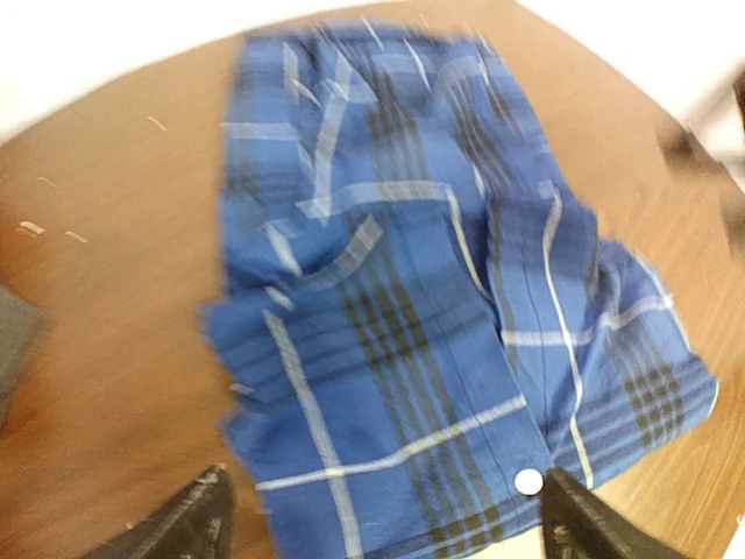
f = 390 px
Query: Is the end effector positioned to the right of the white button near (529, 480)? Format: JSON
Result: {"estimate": false}
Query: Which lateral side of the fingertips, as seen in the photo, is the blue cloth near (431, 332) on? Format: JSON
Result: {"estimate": "right"}
